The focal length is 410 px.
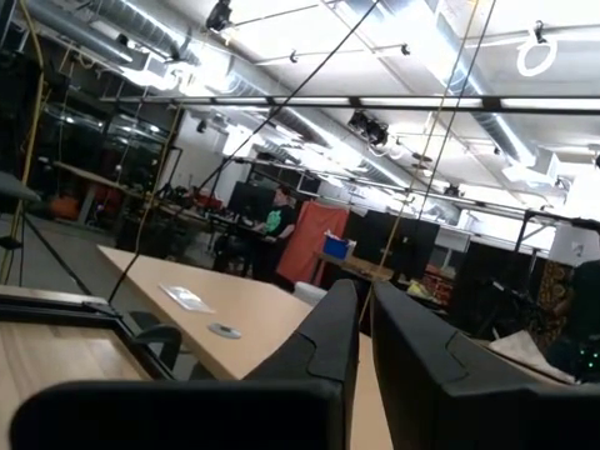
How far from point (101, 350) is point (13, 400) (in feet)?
0.618

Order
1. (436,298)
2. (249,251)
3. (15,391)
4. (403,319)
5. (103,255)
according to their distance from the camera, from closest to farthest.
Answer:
(403,319)
(15,391)
(103,255)
(436,298)
(249,251)

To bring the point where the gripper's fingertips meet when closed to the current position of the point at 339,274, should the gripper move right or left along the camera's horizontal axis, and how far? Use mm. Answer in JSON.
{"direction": "right", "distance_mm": 268}

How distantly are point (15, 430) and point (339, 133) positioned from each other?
14.241 ft

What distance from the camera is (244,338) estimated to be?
0.831 m

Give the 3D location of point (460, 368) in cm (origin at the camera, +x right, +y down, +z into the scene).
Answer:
(2.5, 2.2, 6.0)

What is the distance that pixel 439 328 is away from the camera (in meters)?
0.074

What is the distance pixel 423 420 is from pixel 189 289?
104.2 cm

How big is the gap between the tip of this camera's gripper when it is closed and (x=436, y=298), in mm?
2876

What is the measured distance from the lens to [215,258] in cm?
377.5

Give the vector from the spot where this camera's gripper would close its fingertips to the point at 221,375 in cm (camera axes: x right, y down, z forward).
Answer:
(-13.9, 22.1, 54.0)

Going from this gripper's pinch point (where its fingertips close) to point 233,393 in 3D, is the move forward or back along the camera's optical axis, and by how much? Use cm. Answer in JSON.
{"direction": "back", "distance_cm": 7.3}

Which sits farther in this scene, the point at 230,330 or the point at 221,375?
the point at 230,330

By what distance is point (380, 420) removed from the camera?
663 mm

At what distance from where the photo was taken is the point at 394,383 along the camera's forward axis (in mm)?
84

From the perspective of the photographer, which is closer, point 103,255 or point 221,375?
point 221,375

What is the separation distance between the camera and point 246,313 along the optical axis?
102.9 cm

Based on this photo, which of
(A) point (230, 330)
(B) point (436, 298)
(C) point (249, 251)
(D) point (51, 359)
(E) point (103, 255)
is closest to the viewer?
(D) point (51, 359)

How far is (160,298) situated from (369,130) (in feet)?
12.032

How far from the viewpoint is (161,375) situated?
614 mm

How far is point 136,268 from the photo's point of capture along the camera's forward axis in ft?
3.559

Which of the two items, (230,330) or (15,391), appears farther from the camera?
(230,330)

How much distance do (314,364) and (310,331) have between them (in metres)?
0.012

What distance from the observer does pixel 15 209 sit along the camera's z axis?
1.066 meters

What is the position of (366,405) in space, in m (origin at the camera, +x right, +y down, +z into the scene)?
(0.119, 0.319, 0.707)

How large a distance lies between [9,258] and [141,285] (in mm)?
570

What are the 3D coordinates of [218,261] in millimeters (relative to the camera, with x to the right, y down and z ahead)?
(-744, 339, 3767)
